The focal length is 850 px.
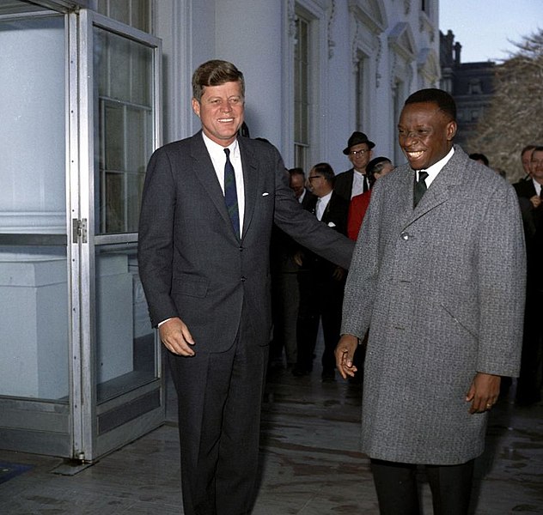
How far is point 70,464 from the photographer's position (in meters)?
4.70

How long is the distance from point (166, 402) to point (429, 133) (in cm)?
356

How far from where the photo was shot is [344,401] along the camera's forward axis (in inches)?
246

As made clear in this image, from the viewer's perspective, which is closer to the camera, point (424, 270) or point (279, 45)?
point (424, 270)

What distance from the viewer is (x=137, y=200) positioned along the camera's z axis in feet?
17.6

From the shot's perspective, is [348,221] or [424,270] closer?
[424,270]

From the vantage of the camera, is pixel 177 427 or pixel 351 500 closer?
pixel 351 500

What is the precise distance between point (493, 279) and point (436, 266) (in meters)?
0.18

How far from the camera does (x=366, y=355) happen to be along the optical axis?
2.91m

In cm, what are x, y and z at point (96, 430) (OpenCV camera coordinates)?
(-98, 97, 477)

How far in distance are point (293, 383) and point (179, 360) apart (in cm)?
368

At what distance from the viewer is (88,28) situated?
4645mm

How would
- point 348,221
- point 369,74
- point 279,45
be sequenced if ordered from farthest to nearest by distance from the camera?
point 369,74, point 279,45, point 348,221

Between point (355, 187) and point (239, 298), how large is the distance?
15.9 ft

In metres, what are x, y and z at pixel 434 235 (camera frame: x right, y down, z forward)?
(0.52, -0.07, 2.69)

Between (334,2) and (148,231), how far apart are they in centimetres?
960

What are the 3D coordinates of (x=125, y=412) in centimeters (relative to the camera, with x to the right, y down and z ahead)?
(-87, 92, 505)

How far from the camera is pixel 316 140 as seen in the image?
11.6 meters

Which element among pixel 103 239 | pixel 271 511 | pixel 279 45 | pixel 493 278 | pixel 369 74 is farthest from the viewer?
pixel 369 74

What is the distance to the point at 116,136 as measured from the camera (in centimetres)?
513

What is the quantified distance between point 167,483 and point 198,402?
132cm

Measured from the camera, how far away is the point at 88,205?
470 centimetres

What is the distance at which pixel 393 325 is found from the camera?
2.76 metres
